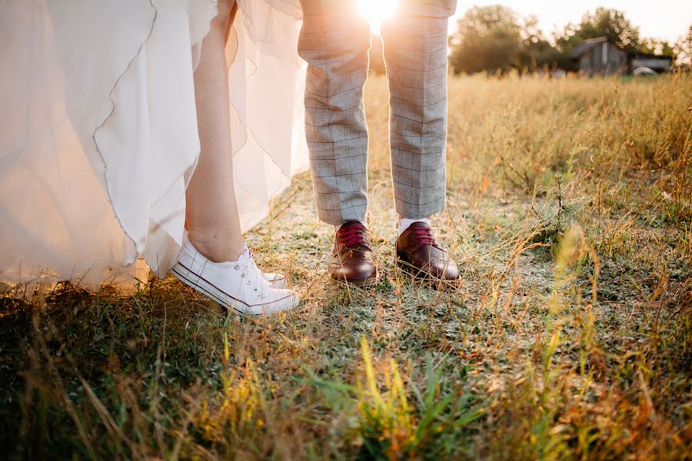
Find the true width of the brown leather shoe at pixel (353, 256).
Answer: About 0.088 meters
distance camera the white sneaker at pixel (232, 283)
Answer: About 1.018 meters
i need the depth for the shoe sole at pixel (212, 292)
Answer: About 1.021 meters
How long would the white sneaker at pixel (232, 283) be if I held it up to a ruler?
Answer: About 0.245 meters
